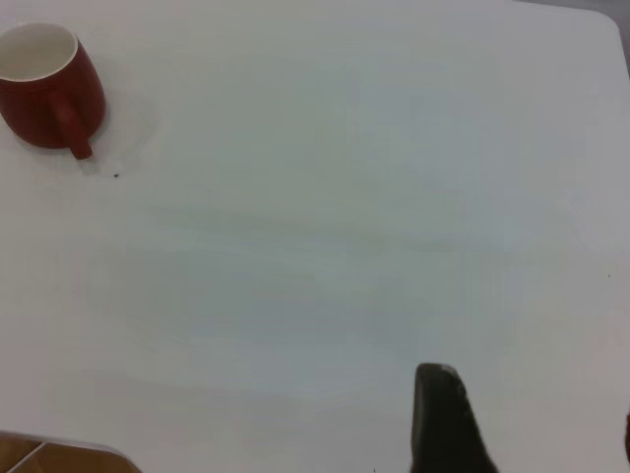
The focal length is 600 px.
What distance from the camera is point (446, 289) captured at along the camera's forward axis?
50.5cm

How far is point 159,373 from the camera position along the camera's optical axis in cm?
46.4

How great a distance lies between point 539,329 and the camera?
0.489 meters

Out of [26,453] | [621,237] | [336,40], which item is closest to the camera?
[26,453]

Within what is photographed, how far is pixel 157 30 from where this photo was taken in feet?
2.144

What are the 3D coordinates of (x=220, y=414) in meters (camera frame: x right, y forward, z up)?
(-0.067, 0.449, -0.129)

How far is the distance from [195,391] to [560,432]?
274mm

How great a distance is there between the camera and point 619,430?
449 millimetres

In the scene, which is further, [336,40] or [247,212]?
[336,40]

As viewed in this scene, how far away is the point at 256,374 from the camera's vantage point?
1.526 feet

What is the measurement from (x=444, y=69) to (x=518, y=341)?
11.93 inches

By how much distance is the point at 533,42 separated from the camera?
65.7 centimetres

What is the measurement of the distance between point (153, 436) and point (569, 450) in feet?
0.998

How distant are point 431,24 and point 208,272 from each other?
1.252ft

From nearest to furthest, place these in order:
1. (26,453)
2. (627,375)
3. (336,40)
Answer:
(26,453) → (627,375) → (336,40)

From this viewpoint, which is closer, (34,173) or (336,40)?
(34,173)

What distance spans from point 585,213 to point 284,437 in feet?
1.092

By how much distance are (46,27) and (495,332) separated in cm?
46.2

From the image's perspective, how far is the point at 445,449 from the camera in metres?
0.090

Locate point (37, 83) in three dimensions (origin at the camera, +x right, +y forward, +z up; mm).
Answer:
(-227, 505, 132)

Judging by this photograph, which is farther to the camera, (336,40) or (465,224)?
(336,40)

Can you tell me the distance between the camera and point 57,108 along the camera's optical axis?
1.711 ft

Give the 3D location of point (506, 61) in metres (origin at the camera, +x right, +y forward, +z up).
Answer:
(0.209, 0.641, 0.191)
